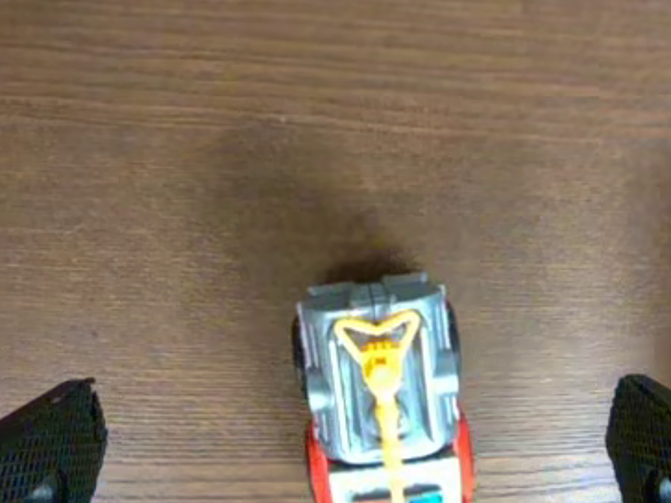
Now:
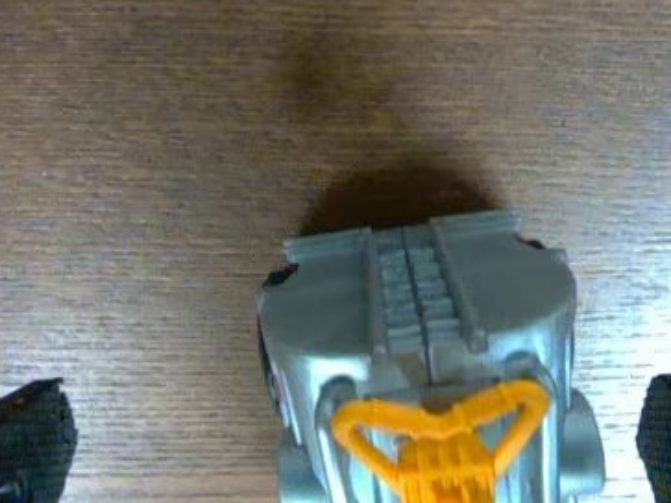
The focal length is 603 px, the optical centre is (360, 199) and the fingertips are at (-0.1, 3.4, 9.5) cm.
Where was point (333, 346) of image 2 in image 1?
[333, 308]
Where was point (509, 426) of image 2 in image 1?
[404, 330]
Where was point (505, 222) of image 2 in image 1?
[419, 277]
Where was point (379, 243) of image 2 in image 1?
[357, 287]
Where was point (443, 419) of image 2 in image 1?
[378, 326]
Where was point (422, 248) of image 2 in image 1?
[377, 286]
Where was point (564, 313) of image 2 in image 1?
[436, 296]
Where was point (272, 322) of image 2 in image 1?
[307, 305]
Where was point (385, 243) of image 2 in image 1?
[359, 287]
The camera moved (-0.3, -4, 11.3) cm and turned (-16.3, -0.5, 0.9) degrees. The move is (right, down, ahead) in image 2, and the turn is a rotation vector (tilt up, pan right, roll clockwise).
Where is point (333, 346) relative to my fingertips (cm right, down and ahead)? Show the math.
Same point in image 1: (333, 308)
Lens distortion: small
Corrected for the turn = (333, 308) rotated by (16.3, 0.5, -0.9) degrees = (339, 135)
Disparity in y = 135 - 346 = -211 px
Pixels from centre = 135 - 199 = -64 px
Depth = (focal length * move down - pixels from centre * move ahead) / disparity = (603 * (-4) - (-64) * 11.3) / (-211) = (-2412 - (-723.2)) / (-211) = -1688.8 / (-211) = 8.0 cm
Right of the camera = (x - centre x) * depth / focal length = (333 - 360) * 8.0 / 603 = -0.4 cm
Down from the camera = (y - centre y) * depth / focal length = (346 - 199) * 8.0 / 603 = 2.0 cm
Offset = (right, down, depth) - fingertips = (-0.4, 2.0, 8.0) - (-0.1, 3.4, 9.5) = (-0.3, -1.4, -1.5) cm
Between the fingers? no
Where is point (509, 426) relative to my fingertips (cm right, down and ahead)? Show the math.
Same point in image 1: (404, 330)
Lens distortion: small
Corrected for the turn = (404, 330) rotated by (16.3, 0.5, -0.9) degrees = (409, 156)
Disparity in y = 156 - 426 = -270 px
Pixels from centre = 156 - 199 = -43 px
Depth = (focal length * move down - pixels from centre * move ahead) / disparity = (603 * (-4) - (-43) * 11.3) / (-270) = (-2412 - (-485.9)) / (-270) = -1926.1 / (-270) = 7.1 cm
Right of the camera = (x - centre x) * depth / focal length = (509 - 360) * 7.1 / 603 = 1.8 cm
Down from the camera = (y - centre y) * depth / focal length = (426 - 199) * 7.1 / 603 = 2.7 cm
Offset = (right, down, depth) - fingertips = (1.8, 2.7, 7.1) - (-0.1, 3.4, 9.5) = (1.9, -0.7, -2.4) cm
Between the fingers? maybe
